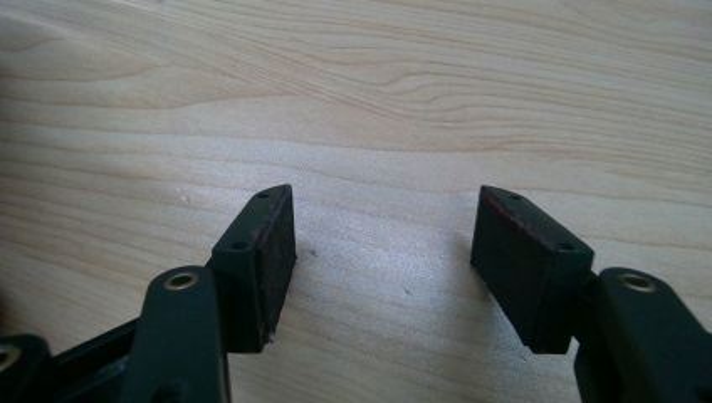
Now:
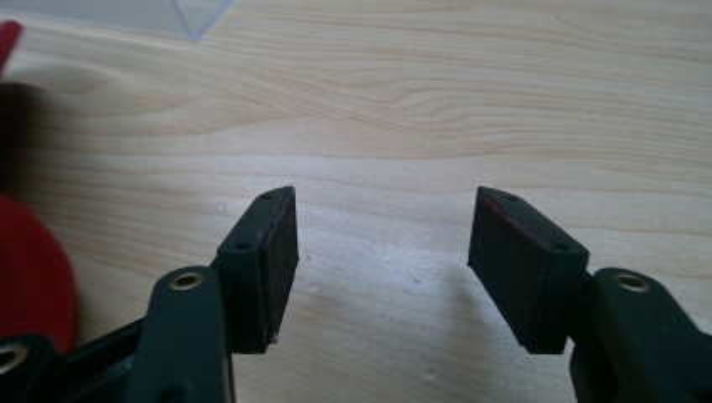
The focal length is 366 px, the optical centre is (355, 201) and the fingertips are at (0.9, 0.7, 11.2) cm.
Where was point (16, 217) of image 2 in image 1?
out of view
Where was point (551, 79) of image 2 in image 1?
[558, 71]
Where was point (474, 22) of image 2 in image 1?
[477, 2]
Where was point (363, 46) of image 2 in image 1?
[354, 20]
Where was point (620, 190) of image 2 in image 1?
[629, 198]
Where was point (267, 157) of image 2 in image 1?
[241, 140]
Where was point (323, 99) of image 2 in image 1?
[307, 77]
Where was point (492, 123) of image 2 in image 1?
[495, 116]
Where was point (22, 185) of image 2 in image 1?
out of view
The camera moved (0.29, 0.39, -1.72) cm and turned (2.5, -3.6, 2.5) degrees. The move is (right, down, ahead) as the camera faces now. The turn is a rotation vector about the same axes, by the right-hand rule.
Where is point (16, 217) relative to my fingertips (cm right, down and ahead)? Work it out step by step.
In image 1: out of view, so can't triangulate
Depth by eye ≈ 11.4 cm
Right of the camera = (x − centre x) × depth ÷ focal length = (16 − 355) × 11.4 ÷ 366 = -10.6 cm
Down from the camera = (y − centre y) × depth ÷ focal length = (217 − 201) × 11.4 ÷ 366 = 0.5 cm
Offset = (right, down, depth) − fingertips = (-10.6, 0.5, 11.4) − (0.9, 0.7, 11.2) = (-11.5, -0.2, 0.2) cm
Between the fingers? no
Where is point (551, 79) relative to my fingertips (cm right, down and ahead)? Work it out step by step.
In image 1: (558, 71)
Lens distortion: small
Corrected for the turn = (558, 71) rotated by (-2.5, 3.6, -2.5) degrees = (580, 75)
Disparity in x = 580 − 551 = 29 px
Pixels from centre = 580 − 355 = 225 px
Depth = (focal length × move right − pixels from centre × move ahead) ÷ disparity = (366 × 0.29 − 225 × (-1.72)) ÷ 29 = (106.14 − (-387)) ÷ 29 = 493.14 ÷ 29 = 17.0 cm
Right of the camera = (x − centre x) × depth ÷ focal length = (551 − 355) × 17.0 ÷ 366 = 9.1 cm
Down from the camera = (y − centre y) × depth ÷ focal length = (79 − 201) × 17.0 ÷ 366 = -5.7 cm
Offset = (right, down, depth) − fingertips = (9.1, -5.7, 17.0) − (0.9, 0.7, 11.2) = (8.2, -6.4, 5.8) cm
Between the fingers? no
